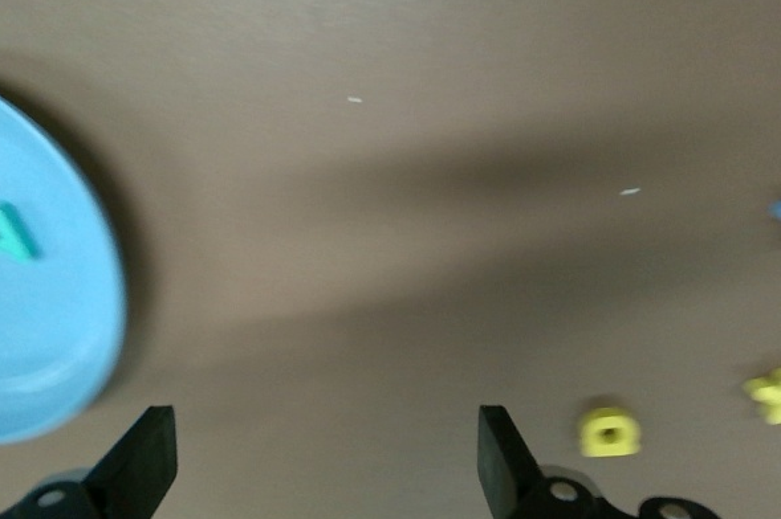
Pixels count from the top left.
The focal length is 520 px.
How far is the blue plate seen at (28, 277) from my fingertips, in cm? About 18.8 centimetres.
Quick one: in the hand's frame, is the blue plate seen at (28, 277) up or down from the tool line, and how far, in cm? 2.6 centimetres up.
